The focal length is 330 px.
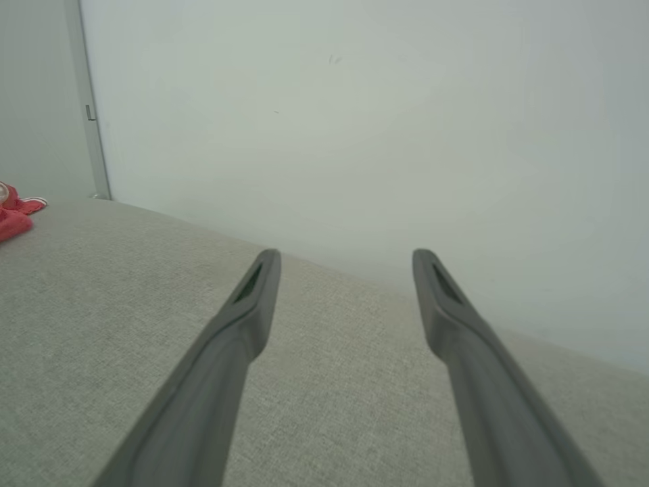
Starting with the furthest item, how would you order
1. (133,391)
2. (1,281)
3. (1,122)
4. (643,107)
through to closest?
(1,122), (643,107), (1,281), (133,391)

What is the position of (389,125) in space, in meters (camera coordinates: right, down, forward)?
(0.100, -0.184, 0.504)

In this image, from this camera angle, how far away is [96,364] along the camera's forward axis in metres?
0.23

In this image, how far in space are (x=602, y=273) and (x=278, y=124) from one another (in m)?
0.56

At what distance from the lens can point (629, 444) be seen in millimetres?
207

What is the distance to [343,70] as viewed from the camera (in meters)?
0.51

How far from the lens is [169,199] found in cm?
81.5

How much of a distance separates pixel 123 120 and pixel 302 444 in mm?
878

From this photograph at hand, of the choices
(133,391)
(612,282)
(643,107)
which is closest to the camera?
(133,391)

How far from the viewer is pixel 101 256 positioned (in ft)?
1.22

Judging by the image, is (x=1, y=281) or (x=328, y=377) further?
(x=1, y=281)

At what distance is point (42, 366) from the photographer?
0.738ft

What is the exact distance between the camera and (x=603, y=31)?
1.147 feet

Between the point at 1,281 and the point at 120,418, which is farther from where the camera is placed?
the point at 1,281

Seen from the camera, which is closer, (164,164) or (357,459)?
(357,459)

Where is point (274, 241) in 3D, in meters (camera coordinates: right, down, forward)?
(-0.103, -0.004, 0.691)

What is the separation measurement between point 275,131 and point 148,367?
0.47 meters

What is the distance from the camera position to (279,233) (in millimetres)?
676

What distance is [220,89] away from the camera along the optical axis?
636mm

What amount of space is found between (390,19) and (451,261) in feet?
1.22

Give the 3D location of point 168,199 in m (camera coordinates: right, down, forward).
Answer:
(-0.379, -0.108, 0.815)

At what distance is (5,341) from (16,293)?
0.07 metres

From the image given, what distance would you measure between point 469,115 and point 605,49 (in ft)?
0.55
